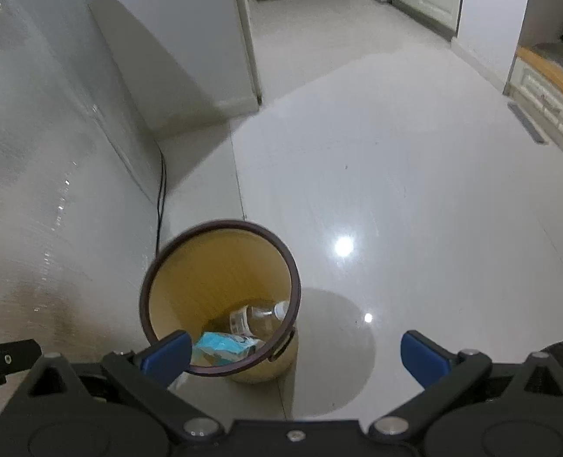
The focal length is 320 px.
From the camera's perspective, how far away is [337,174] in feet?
2.951

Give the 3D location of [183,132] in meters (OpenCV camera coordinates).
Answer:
(-0.361, -0.356, 1.123)

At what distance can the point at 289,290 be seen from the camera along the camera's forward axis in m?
0.474

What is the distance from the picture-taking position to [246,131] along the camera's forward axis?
1.069 metres

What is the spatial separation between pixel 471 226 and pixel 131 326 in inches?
32.94

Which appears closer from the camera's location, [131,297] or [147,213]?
[131,297]

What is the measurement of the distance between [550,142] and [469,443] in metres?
1.368

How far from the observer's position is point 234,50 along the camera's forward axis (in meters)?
0.932

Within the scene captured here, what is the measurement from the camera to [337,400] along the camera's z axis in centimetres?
56.6

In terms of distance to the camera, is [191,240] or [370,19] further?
[370,19]

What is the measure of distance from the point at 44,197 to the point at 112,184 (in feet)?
0.778

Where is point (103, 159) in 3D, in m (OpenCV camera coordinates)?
(-0.386, -0.155, 0.616)

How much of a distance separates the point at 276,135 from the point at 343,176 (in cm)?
28.3

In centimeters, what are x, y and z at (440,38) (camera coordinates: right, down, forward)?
(87.4, -110.6, 144.7)

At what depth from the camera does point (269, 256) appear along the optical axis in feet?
1.670

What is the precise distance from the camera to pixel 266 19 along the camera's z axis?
5.860 feet

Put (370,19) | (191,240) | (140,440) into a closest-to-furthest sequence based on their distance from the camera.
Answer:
(140,440)
(191,240)
(370,19)

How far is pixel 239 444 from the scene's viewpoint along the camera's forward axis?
1.90 inches

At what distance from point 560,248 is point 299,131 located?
0.888 m

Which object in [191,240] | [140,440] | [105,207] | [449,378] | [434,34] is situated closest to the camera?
[140,440]

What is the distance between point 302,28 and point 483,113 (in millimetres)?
1134

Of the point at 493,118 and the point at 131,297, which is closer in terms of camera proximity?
the point at 131,297

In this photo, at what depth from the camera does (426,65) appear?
124.8 cm
